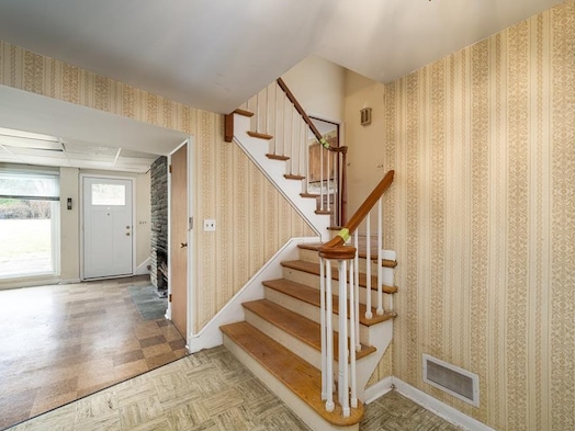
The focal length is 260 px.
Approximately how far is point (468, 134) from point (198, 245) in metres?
2.25

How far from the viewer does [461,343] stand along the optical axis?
4.91ft

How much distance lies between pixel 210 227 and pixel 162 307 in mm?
1935

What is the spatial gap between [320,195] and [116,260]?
465cm

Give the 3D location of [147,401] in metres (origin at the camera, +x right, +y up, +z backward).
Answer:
(-0.92, -1.24, -1.79)

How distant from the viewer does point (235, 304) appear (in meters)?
2.62

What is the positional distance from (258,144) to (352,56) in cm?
137

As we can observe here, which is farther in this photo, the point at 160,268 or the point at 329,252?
the point at 160,268

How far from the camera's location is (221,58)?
5.47 ft

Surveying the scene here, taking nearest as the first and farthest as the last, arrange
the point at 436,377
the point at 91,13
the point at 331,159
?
the point at 91,13 < the point at 436,377 < the point at 331,159

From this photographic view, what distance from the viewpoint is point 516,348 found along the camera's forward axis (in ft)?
4.22

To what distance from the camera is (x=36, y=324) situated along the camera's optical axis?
10.4 ft

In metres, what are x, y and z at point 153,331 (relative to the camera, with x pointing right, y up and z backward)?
(-1.43, -1.26, -2.90)

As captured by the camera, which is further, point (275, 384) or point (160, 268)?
point (160, 268)

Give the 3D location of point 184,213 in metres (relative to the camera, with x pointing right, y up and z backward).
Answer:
(-1.00, 0.02, -2.67)

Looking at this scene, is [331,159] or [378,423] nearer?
[378,423]

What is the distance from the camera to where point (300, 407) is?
157 cm

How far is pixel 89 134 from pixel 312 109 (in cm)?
291

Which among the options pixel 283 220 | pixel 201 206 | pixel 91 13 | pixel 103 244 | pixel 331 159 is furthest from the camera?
pixel 103 244

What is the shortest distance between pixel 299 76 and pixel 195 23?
2990mm

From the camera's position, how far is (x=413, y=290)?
68.6 inches

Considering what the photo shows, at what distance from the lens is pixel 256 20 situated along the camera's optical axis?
52.2 inches

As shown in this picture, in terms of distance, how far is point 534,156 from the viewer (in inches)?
49.0
